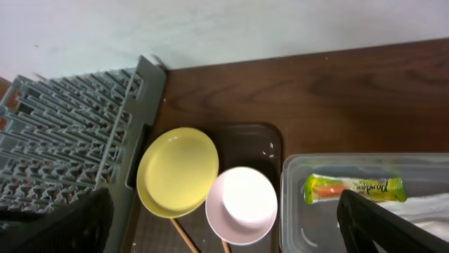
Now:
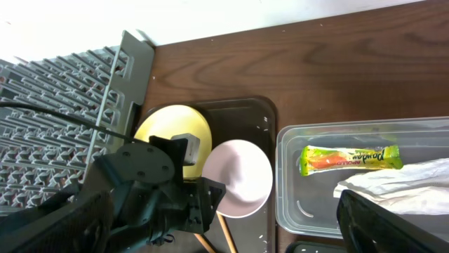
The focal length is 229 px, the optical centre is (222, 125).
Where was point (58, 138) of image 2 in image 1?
[70, 154]
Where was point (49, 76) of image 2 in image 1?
[65, 93]
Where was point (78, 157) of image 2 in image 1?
[86, 173]
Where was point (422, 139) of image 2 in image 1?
[425, 173]
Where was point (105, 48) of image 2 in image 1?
[121, 70]
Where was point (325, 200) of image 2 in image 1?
[328, 230]
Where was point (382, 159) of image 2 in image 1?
[385, 190]
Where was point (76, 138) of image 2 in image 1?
[87, 155]
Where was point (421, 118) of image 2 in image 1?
[424, 152]
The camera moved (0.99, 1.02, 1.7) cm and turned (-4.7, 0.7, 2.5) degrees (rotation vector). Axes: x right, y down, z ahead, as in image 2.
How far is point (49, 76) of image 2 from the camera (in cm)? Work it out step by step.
Match in image 1: (65, 93)
Lens distortion: small
Without the rotation = (65, 93) rotated by (4.7, -0.7, -2.5) degrees = (57, 80)
Parallax in x = 57 - 49 = 8 px, too small to triangulate
Depth by eye ≈ 61.1 cm
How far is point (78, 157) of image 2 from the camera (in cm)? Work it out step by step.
Match in image 1: (86, 173)
Lens distortion: small
Without the rotation = (86, 173) rotated by (4.7, -0.7, -2.5) degrees = (86, 160)
Parallax in x = 86 - 78 = 8 px, too small to triangulate
Depth by eye ≈ 52.9 cm
